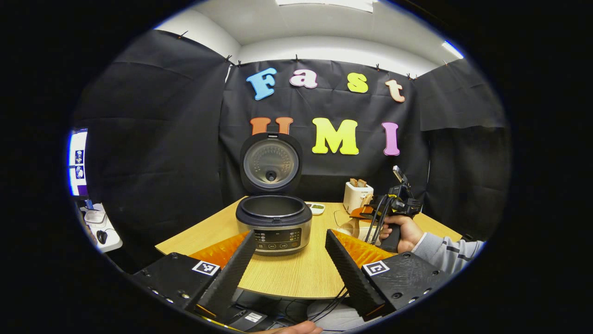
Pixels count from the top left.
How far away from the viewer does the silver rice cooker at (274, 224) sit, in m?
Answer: roughly 0.326 meters
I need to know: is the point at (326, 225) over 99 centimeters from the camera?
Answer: no
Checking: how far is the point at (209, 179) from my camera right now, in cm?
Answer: roughly 92.2 centimeters
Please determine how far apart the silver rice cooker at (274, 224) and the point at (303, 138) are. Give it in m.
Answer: roughly 0.773 meters
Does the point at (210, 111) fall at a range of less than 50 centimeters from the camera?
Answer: no
